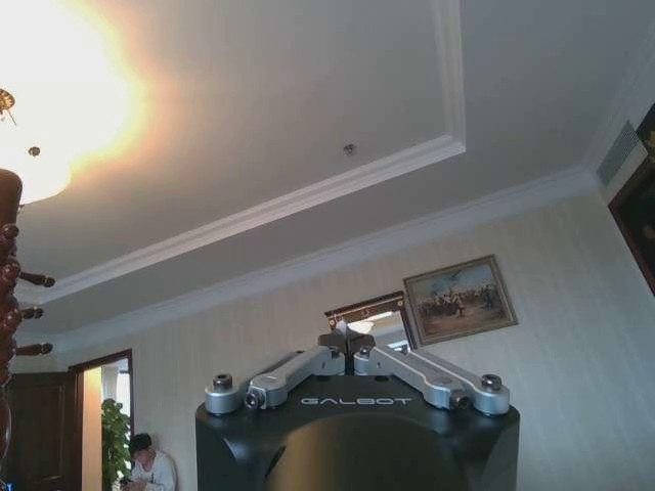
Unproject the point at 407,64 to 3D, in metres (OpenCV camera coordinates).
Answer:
(0.448, -0.959, 2.082)

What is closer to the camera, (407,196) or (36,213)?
(36,213)

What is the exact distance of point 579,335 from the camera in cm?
306.3

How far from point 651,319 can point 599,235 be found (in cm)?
71.4

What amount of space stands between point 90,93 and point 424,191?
2358mm

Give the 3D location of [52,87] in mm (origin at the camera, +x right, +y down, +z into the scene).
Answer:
(-1205, -719, 1772)

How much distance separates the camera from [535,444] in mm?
2971

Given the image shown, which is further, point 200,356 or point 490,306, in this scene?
point 200,356

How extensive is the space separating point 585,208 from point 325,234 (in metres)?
2.188

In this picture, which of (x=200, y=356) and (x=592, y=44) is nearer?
(x=592, y=44)

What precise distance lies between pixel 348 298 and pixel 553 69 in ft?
7.920

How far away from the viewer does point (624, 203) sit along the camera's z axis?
297.0 cm

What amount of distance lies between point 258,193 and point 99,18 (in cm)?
158.0

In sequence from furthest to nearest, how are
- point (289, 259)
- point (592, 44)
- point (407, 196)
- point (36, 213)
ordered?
point (289, 259) > point (407, 196) > point (36, 213) > point (592, 44)

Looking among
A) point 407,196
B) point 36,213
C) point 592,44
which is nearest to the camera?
point 592,44

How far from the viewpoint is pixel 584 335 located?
3052 millimetres

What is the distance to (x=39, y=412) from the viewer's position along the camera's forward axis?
418.3cm

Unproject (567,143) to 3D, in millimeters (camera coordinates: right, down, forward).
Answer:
(1829, -779, 2956)

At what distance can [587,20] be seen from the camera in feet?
6.232

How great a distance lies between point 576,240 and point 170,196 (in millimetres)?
3193

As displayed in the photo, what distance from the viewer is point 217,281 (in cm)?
419.1

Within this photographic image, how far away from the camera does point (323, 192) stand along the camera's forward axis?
9.919 feet

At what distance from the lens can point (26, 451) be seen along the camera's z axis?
3.946 meters
